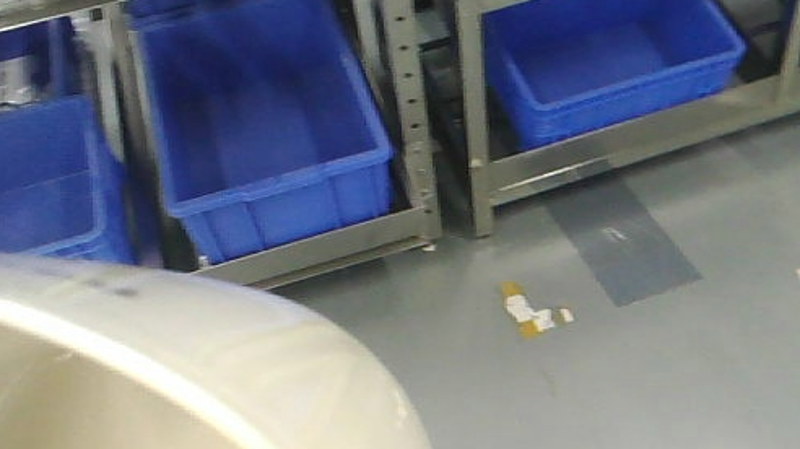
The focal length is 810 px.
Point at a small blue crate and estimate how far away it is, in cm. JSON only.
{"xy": [608, 52], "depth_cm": 159.7}
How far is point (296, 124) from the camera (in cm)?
147.5
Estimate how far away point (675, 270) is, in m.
1.47
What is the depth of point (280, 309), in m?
0.14
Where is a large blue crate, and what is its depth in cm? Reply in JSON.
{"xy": [272, 147], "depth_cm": 144.6}
